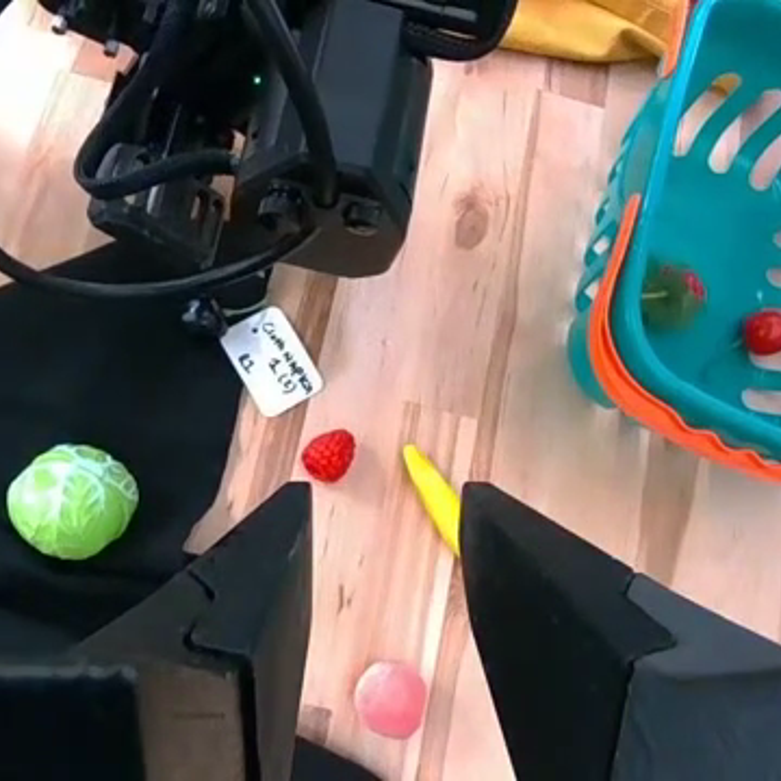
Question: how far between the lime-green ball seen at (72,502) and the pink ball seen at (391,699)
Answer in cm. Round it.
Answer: Around 16 cm, point to point.

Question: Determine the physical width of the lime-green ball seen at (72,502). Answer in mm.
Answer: I'd say 47 mm.

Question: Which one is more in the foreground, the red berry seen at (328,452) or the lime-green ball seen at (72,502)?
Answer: It looks like the lime-green ball is nearer.

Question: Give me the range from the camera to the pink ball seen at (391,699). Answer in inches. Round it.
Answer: Estimated at 12 in.

